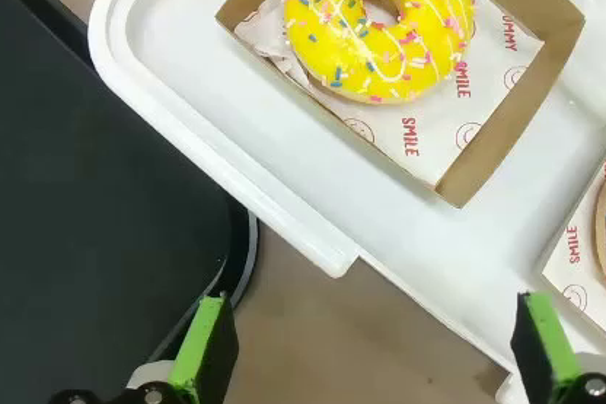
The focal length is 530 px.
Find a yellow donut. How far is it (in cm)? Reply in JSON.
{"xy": [369, 60], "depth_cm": 23.1}
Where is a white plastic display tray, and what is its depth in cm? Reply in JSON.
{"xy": [297, 169], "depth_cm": 24.9}
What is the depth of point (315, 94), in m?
0.252
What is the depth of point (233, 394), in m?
0.235
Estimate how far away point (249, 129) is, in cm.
24.8
